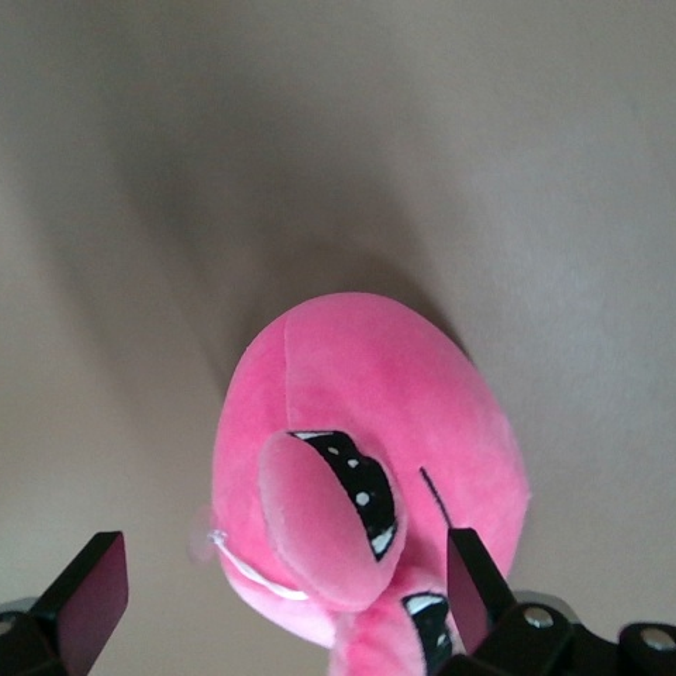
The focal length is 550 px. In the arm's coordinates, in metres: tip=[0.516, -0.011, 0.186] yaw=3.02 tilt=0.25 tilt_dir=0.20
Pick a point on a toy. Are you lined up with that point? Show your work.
Toy: pixel (365, 440)
Spot straight below the gripper: (288, 536)
Gap right in the image ≈ 0.015 m
Gap up in the image ≈ 0.011 m
Image right, in the arm's axes = (cos(yaw), sin(yaw)) = (cos(3.02), sin(3.02)) = (-0.993, 0.121)
Image up, in the arm's axes = (-sin(yaw), cos(yaw)) = (-0.121, -0.993)
Move = gap right × image right + gap up × image up = 0.015 × (-0.993, 0.121) + 0.011 × (-0.121, -0.993) = (-0.016, -0.009) m
New position = tip + move = (0.516, -0.011) + (-0.016, -0.009) = (0.500, -0.020) m
Length of the move = √((-0.016)² + (-0.009)²) = 0.018 m
Lined up (within 0.02 m)? 0.018 < 0.02, so yes
